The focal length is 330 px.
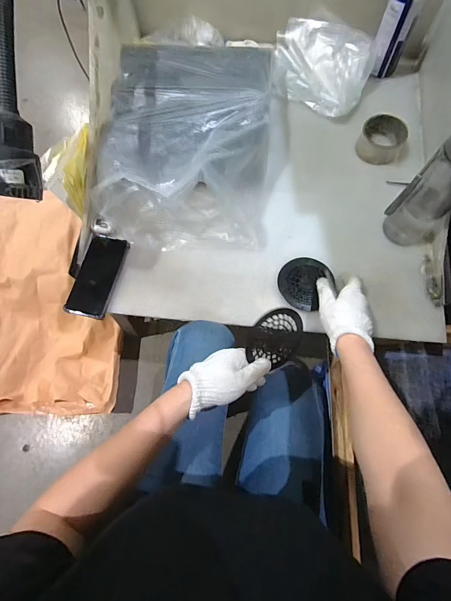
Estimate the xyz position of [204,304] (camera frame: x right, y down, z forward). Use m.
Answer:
(-0.038, 0.007, 0.605)

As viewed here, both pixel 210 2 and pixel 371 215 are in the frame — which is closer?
pixel 371 215

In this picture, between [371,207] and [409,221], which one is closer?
[409,221]

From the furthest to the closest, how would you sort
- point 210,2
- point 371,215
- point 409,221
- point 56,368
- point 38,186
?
point 56,368 → point 210,2 → point 371,215 → point 409,221 → point 38,186

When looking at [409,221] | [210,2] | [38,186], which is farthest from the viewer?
[210,2]

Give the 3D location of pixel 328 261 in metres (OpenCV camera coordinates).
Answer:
(0.197, -0.074, 0.631)

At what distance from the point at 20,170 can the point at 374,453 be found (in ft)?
1.80

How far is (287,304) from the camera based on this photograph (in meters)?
0.60

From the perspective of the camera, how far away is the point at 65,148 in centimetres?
58.2

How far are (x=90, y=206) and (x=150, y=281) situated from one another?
0.18 metres

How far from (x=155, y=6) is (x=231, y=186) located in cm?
48.9

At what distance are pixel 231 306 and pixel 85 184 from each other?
0.35m

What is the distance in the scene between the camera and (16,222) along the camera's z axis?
0.99 metres

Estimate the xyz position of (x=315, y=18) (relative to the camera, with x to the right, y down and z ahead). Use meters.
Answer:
(0.194, -0.612, 0.731)

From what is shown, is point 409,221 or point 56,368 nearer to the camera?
point 409,221

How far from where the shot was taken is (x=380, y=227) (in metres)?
0.64

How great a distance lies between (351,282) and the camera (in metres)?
0.55

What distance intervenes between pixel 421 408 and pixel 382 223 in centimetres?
39.9

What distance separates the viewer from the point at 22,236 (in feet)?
3.18

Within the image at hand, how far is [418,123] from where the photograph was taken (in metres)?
0.72

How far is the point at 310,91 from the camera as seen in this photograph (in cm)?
72.5

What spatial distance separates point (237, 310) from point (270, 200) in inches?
9.51

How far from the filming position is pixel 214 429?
52.2cm
